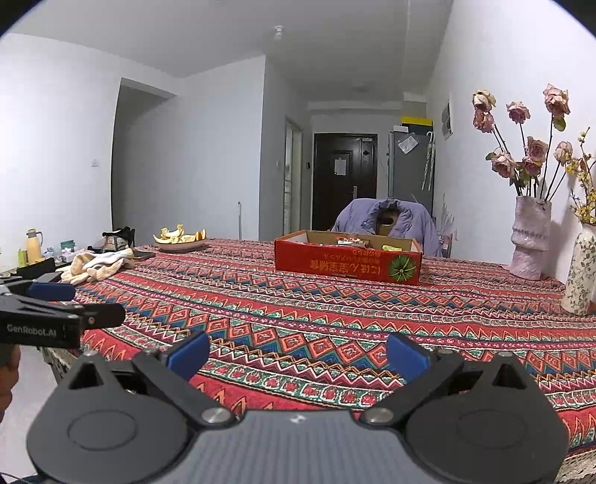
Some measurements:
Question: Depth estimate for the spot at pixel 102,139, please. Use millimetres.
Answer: Roughly 2146 millimetres

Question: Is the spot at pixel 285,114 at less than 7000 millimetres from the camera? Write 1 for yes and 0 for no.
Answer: 1

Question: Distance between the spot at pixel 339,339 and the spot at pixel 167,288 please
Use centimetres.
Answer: Roughly 34.4 centimetres

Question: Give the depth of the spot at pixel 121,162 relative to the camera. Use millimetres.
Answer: Roughly 3548 millimetres

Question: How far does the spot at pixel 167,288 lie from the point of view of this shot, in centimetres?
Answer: Roughly 48.9 centimetres

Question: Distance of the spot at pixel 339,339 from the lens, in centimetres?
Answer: Roughly 33.5 centimetres

